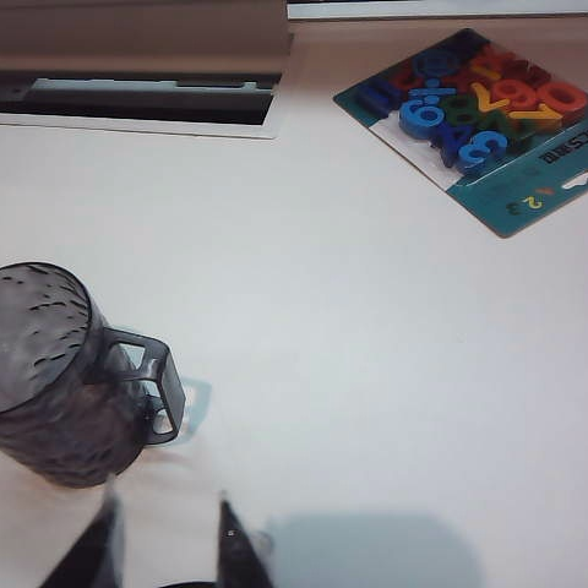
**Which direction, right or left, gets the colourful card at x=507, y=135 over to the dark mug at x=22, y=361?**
left

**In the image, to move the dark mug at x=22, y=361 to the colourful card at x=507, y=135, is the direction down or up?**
up

